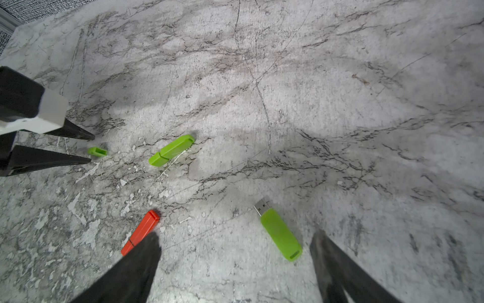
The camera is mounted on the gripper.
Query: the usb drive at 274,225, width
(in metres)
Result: roughly 0.018 metres
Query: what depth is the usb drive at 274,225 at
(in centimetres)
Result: roughly 16.7 centimetres
